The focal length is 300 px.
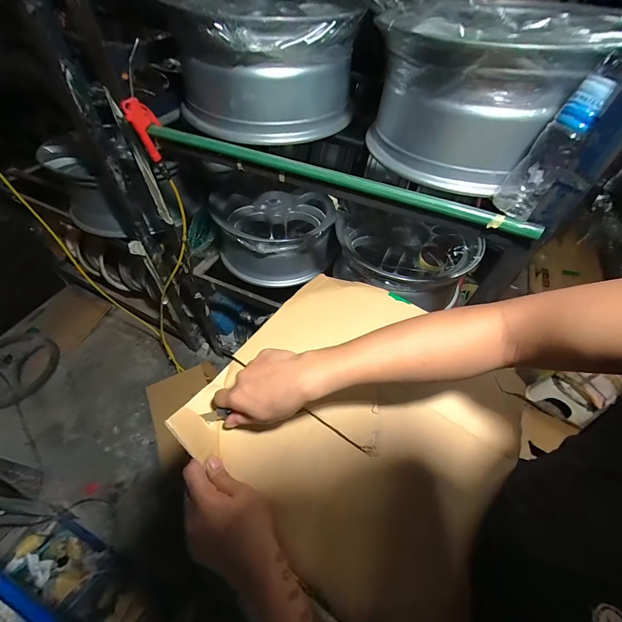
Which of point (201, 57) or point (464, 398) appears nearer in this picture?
point (464, 398)

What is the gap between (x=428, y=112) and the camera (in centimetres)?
52.8

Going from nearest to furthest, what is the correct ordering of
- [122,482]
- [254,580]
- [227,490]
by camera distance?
[254,580] → [227,490] → [122,482]

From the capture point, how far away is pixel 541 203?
1.585 ft

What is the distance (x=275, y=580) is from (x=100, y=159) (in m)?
1.08

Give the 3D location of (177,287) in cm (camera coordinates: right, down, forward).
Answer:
(-60.2, -10.8, 135.3)

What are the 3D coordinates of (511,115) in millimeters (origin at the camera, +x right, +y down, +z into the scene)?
(324, -316, 486)

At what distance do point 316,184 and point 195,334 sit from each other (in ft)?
4.13

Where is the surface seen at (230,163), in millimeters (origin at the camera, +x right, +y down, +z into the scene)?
(-182, -334, 679)

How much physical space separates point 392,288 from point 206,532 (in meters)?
0.76

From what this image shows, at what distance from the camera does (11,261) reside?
183.4 cm

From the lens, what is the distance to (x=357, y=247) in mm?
998

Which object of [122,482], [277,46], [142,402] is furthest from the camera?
[142,402]

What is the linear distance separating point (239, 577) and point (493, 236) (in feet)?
2.04

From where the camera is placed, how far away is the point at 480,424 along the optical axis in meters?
0.43

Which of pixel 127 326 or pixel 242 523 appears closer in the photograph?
pixel 242 523

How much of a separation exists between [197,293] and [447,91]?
1.05m

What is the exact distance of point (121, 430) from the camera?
4.852ft

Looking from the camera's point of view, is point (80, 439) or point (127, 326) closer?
point (80, 439)

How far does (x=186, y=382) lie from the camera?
1.51 m

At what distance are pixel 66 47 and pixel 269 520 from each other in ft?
3.49

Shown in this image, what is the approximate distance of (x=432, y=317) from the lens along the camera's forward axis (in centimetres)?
35.6

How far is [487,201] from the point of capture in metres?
0.57
